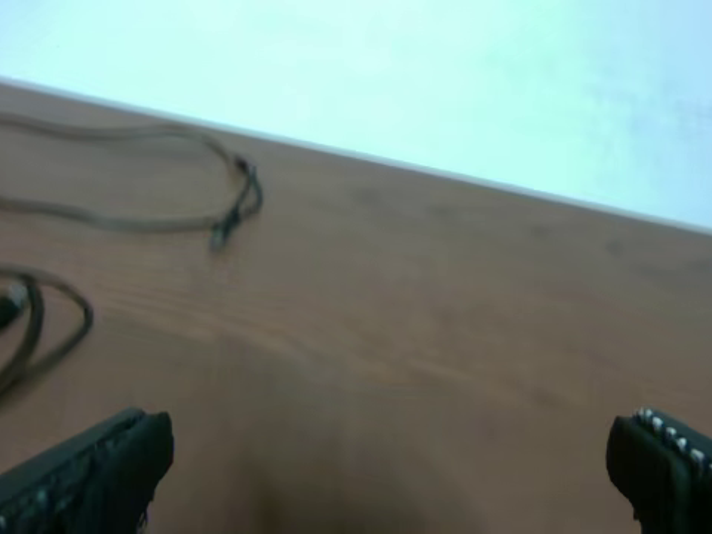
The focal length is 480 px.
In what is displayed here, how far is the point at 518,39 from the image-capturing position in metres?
0.515

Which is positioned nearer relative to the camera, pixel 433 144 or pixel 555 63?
pixel 555 63

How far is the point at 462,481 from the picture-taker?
0.891 feet

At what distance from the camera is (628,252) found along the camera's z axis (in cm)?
51.9

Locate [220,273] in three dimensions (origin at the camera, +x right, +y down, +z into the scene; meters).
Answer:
(-0.106, 0.005, 0.390)

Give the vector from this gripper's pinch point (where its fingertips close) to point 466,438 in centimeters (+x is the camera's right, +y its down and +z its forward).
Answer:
(6.2, 7.3, 20.0)

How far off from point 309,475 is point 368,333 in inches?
4.76

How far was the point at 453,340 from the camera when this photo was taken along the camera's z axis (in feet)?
1.203

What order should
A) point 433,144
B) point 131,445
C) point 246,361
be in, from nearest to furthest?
point 131,445 → point 246,361 → point 433,144

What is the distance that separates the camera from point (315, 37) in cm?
54.8

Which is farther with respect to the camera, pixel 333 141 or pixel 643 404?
pixel 333 141

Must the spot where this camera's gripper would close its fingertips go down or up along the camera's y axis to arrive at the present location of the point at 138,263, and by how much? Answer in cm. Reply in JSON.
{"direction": "up", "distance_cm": 3.7}

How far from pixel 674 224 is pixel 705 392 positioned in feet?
1.057

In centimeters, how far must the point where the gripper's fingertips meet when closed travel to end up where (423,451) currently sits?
20.7

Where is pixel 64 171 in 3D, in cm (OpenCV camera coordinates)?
(-27.6, -9.1, 48.0)

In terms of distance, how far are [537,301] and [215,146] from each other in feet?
1.306

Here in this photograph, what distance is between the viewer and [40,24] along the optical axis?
1.930 ft

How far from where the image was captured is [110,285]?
1.189ft

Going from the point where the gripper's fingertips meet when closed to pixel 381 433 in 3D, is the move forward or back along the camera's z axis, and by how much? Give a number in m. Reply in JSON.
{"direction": "forward", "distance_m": 0.196}

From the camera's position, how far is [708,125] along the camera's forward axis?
0.530 meters

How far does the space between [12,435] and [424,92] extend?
49.0 cm

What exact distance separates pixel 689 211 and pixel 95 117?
2.441 feet

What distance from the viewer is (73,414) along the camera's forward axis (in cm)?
27.5

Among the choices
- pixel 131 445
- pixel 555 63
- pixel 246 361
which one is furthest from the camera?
pixel 555 63

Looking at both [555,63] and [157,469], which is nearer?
[157,469]

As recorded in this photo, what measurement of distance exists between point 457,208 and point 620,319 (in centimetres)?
20.9

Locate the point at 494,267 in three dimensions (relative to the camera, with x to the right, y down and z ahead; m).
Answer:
(0.134, 0.001, 0.456)
